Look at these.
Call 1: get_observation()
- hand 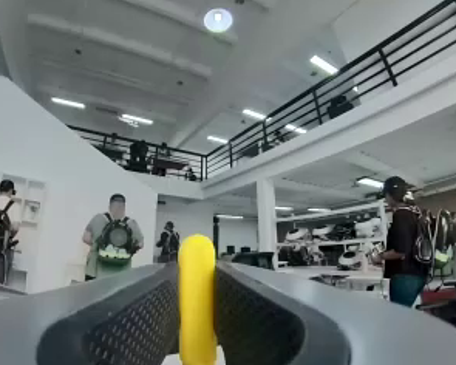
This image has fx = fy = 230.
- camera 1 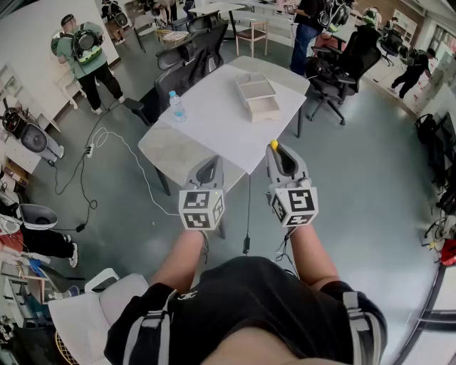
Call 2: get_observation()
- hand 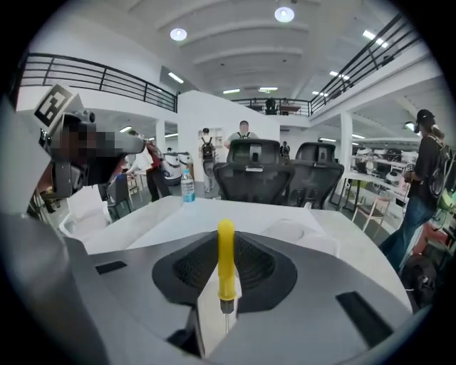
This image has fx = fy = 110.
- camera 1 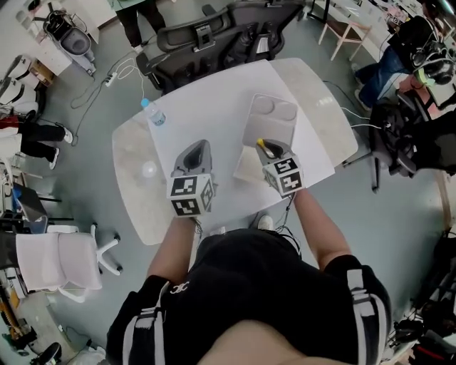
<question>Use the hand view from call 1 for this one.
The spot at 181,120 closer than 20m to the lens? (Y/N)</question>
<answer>Y</answer>
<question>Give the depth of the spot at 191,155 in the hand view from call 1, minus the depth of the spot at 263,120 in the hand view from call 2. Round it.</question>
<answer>3.3m</answer>
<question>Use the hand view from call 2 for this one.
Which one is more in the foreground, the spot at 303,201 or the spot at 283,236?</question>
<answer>The spot at 283,236</answer>
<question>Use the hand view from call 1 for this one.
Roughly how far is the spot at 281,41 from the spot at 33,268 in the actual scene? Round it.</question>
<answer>Roughly 6.1m</answer>
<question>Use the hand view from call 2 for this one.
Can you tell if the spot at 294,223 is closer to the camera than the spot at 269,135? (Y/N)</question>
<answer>Y</answer>
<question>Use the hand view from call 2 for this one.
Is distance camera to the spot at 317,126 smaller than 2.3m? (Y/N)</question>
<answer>N</answer>
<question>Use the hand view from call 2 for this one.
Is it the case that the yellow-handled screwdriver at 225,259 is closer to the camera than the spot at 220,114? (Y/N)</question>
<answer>Y</answer>
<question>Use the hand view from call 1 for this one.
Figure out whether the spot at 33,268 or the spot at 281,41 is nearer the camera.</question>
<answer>The spot at 33,268</answer>
